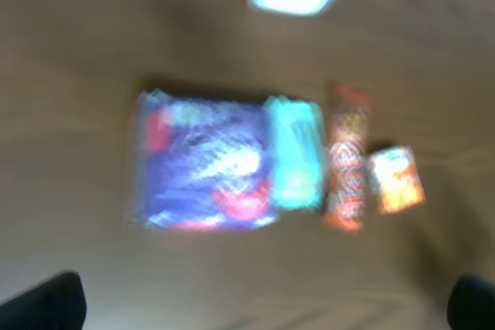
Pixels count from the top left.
Operator: Is the list [the purple packet at column 206, row 163, the red snack packet at column 348, row 134] already sorted by image x from smallest to largest, with x growing rightward?
Robot: yes
Operator: After rotating the photo 90 degrees clockwise, is the red snack packet at column 348, row 134 lower or higher than the purple packet at column 206, row 163?
Robot: lower
